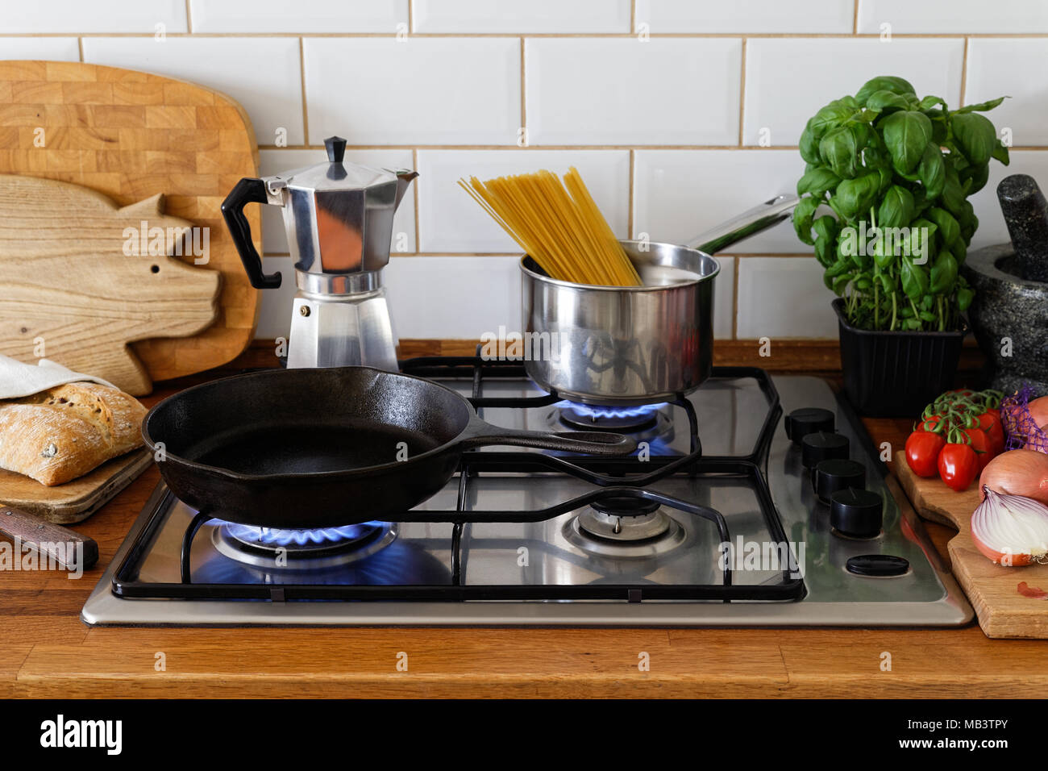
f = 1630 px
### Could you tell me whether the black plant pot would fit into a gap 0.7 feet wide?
yes

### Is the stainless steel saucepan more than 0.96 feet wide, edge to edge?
no

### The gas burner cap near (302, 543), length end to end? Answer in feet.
It measures roughly 0.4 feet.

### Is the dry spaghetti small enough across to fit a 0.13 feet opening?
no

